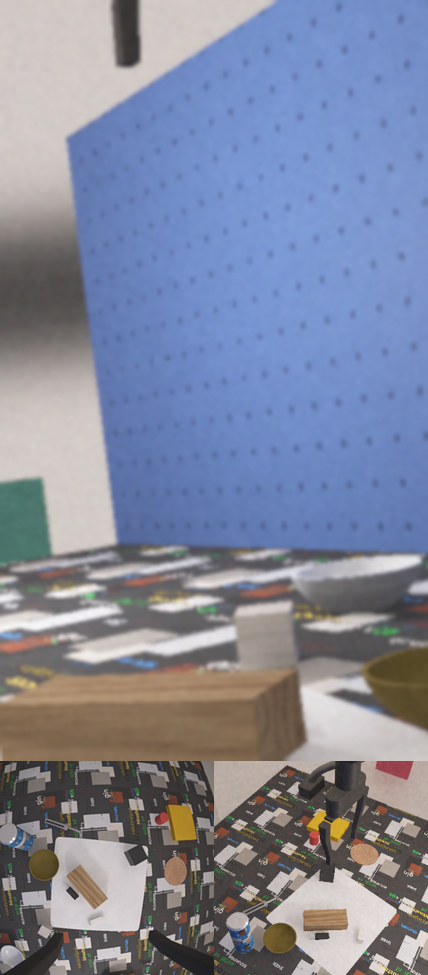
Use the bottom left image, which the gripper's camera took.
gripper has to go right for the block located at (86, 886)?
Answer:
No.
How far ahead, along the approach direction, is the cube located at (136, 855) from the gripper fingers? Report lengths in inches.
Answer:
Looks like 10.5 inches.
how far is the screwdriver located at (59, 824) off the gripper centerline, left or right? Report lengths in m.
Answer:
Something like 0.101 metres left.
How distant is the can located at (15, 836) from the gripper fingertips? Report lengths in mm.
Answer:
Estimated at 292 millimetres.
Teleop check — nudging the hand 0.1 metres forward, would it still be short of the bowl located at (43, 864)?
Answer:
Yes.
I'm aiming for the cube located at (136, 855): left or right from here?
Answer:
Right, judging by the image.
